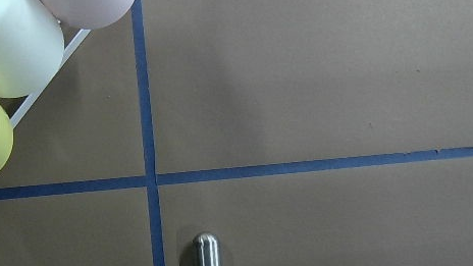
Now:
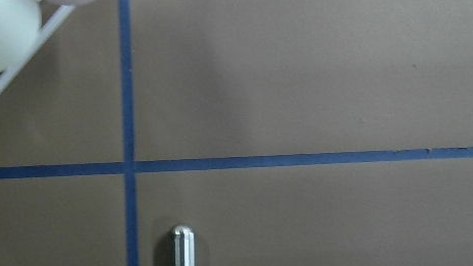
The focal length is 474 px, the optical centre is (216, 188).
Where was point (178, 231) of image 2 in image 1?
[203, 239]
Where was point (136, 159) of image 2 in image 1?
[157, 172]
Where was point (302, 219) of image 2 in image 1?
[320, 222]
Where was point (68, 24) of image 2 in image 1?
[87, 47]
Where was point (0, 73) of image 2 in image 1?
[27, 96]
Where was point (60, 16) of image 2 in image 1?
[79, 40]
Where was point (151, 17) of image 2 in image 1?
[165, 36]
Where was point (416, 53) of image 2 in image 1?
[420, 57]
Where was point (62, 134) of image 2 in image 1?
[86, 151]
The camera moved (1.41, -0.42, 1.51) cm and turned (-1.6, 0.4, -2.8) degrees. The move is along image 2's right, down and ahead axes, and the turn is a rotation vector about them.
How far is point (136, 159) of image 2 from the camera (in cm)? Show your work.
In image 1: (157, 172)
Lens distortion: small
Without the rotation = (157, 172) rotated by (1.6, -0.4, 2.8) degrees = (155, 156)
Disparity in x = 155 - 136 = 19 px
Pixels from centre = 155 - 216 = -61 px
Depth = (focal length × move right - pixels from centre × move ahead) / disparity = (474 × 1.41 - (-61) × 1.51) / 19 = (668.34 - (-92.11)) / 19 = 760.45 / 19 = 40.0 cm
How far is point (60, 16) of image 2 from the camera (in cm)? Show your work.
In image 1: (79, 40)
Lens distortion: small
Without the rotation = (79, 40) rotated by (1.6, -0.4, 2.8) degrees = (82, 18)
Disparity in x = 82 - 60 = 22 px
Pixels from centre = 82 - 216 = -134 px
Depth = (focal length × move right - pixels from centre × move ahead) / disparity = (474 × 1.41 - (-134) × 1.51) / 22 = (668.34 - (-202.34)) / 22 = 870.68 / 22 = 39.6 cm
